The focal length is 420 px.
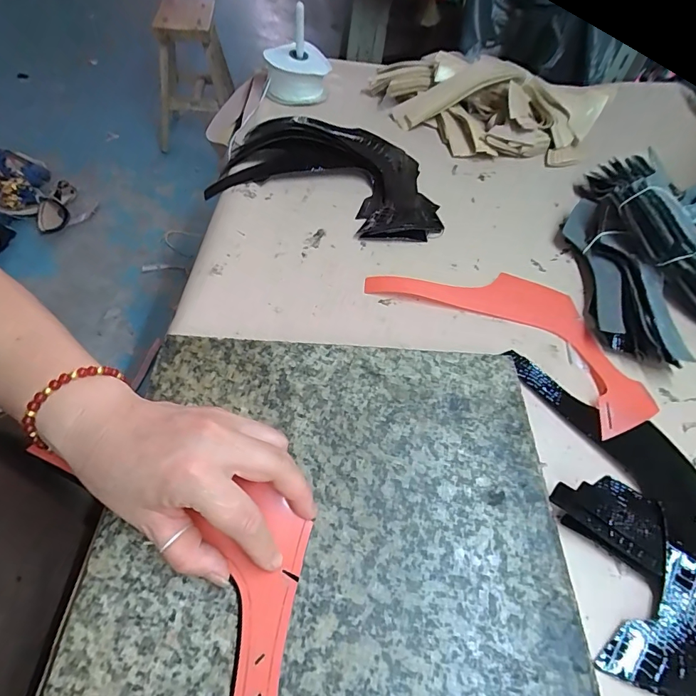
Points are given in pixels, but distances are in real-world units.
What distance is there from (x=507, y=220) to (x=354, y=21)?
56.78 inches

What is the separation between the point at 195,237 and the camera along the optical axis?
1.45 meters

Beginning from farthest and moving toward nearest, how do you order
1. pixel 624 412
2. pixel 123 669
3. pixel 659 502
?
pixel 624 412 → pixel 659 502 → pixel 123 669

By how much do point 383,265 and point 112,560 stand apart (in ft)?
1.13

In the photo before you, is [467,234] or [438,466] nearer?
[438,466]

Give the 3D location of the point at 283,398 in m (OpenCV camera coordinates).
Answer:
(-0.050, 0.039, 0.328)

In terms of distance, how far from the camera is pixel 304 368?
1.135 feet

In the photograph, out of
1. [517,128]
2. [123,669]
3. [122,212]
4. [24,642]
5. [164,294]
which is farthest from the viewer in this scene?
[122,212]

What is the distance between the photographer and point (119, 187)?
5.612ft

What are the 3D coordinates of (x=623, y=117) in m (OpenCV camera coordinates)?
(0.417, -0.348, 0.641)

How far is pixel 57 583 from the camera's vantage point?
305 mm

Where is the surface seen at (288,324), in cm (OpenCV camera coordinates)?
(-5.7, -2.3, 41.0)

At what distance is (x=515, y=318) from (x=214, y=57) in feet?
5.67

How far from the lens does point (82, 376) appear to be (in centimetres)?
25.9

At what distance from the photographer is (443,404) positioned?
0.34 meters

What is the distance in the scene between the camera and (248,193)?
51.1 centimetres

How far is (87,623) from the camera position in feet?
0.78

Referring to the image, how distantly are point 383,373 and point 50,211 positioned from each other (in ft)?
5.12

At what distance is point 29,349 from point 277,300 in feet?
0.66

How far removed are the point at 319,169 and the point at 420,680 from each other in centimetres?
50.8

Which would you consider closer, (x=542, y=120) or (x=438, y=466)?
(x=438, y=466)

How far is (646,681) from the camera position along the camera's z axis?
0.844ft

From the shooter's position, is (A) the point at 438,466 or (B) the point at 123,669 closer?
(B) the point at 123,669
